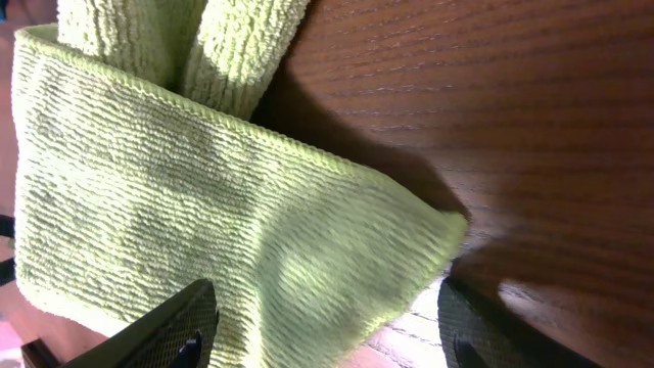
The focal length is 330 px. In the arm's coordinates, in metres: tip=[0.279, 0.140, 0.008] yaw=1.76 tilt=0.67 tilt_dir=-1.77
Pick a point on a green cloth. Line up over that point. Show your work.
Green cloth: at (171, 195)
Where the gripper would land: (323, 304)
Error right in the picture: about -0.047 m
Error up in the picture: about 0.028 m
Picture right, in the arm's axes = (cos(yaw), sin(yaw)) = (cos(1.76), sin(1.76)) = (-0.188, 0.982)
Picture up, in the arm's axes = (-sin(yaw), cos(yaw)) = (-0.982, -0.188)
Move = error right * picture right + error up * picture up = -0.047 * (-0.188, 0.982) + 0.028 * (-0.982, -0.188) = (-0.019, -0.051) m
Target = tip + move = (0.279, 0.140) + (-0.019, -0.051) = (0.260, 0.089) m
Distance to move = sqrt((-0.019)^2 + (-0.051)^2) = 0.054 m
Lined up already (within 0.02 m)? 0.054 >= 0.02, so no
